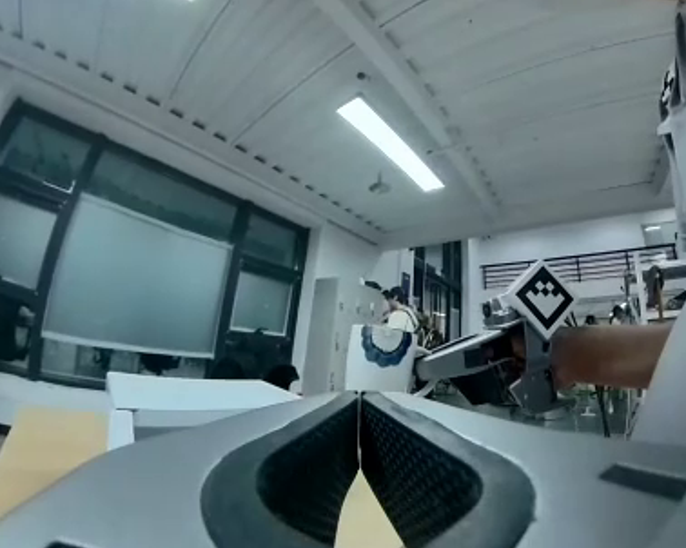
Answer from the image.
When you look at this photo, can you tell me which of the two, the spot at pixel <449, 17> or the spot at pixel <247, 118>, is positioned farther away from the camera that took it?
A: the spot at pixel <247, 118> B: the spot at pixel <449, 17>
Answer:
A
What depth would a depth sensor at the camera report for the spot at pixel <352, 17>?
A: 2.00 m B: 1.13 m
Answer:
B
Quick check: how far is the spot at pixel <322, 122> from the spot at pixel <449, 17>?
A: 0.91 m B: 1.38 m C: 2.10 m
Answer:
B
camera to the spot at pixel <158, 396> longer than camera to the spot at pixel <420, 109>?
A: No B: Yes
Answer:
A
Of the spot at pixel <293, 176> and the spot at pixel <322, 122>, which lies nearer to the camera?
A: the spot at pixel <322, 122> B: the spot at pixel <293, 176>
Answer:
A
